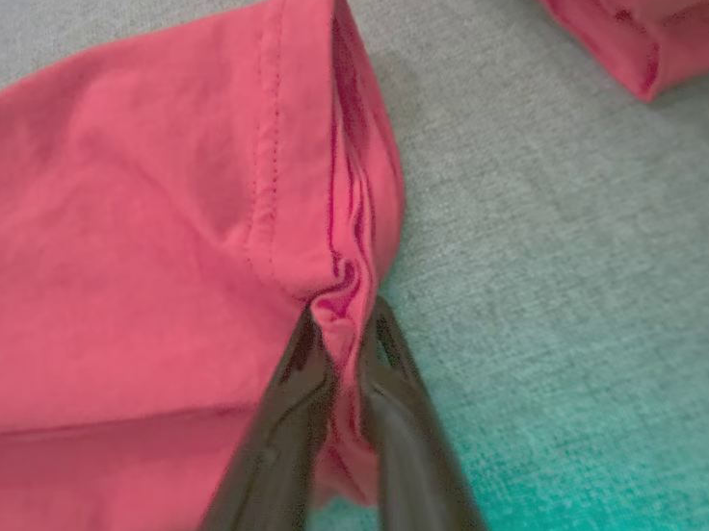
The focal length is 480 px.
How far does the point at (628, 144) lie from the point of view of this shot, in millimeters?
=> 104 mm
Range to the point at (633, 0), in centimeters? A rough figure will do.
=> 8 cm
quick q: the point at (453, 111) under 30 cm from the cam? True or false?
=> True
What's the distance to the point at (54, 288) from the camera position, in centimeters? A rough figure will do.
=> 11 cm
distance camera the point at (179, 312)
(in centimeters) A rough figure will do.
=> 10 cm
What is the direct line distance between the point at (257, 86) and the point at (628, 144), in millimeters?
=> 83 mm
